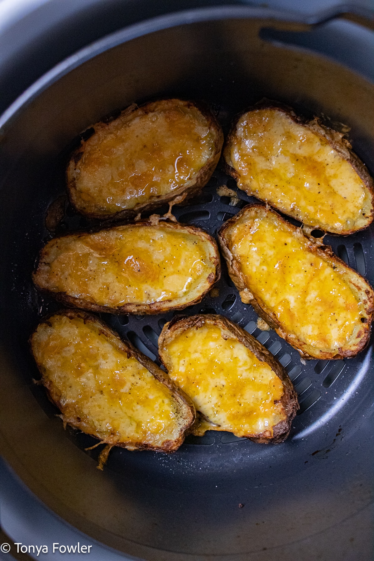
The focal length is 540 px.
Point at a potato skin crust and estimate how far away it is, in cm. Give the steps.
Position in the image: (140, 307)
Edges: (42, 291), (219, 258)
Size in pixels = sqrt((219 - 42)^2 + (291 - 258)^2) = 180 px
Physical size ≈ 10.2 cm
Depth = focal length * physical size / size in pixels = 540 * 10.2 / 180 = 30.6 cm
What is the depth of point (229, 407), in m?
0.309
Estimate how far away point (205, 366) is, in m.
0.307
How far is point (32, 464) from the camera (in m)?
0.280
